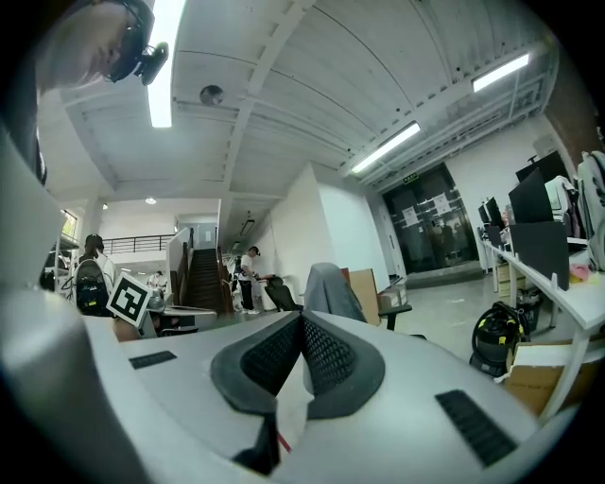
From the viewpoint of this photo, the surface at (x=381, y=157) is 2.43 meters away.
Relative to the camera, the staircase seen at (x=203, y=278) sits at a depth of 4.92 meters.
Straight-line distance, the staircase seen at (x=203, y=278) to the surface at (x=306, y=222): 4.94 meters.
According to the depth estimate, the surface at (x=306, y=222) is 2.55 meters from the camera.
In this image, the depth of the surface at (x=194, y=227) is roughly 7.73 meters.
